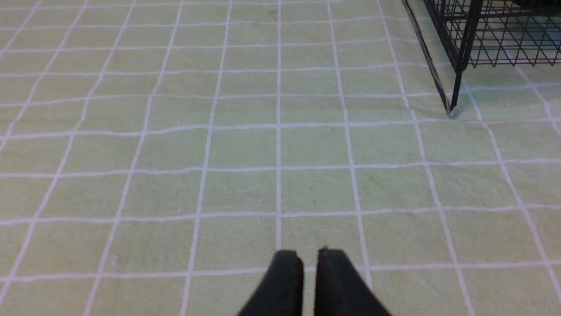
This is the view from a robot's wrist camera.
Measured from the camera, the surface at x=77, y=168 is 343 mm away.
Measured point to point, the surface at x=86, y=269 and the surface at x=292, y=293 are 222 mm apart.
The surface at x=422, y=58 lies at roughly 434 mm from the camera.
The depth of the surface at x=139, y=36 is 467 mm.
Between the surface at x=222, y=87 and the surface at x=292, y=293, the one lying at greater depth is the surface at x=222, y=87.
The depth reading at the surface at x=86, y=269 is 285 mm.
